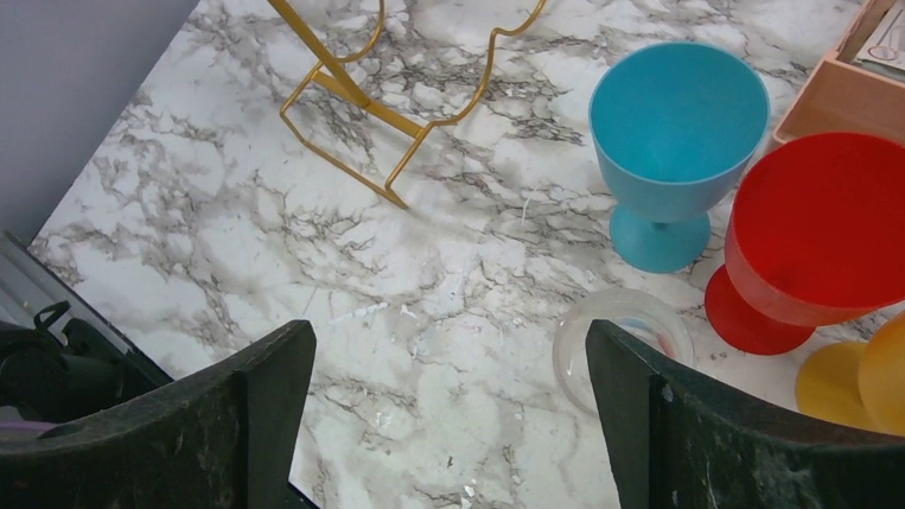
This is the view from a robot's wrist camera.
compared to the gold rack at pixel column 343, row 84, is the blue cup at pixel column 679, row 103 closer to or farther from the camera? closer
depth check: moving the gold rack at pixel column 343, row 84 to the red cup at pixel column 842, row 221, does it go closer to the camera or farther from it? closer
Which direction, right or left, would a robot push the red cup at pixel column 842, row 221 to get it to the gold rack at pixel column 343, row 84? left
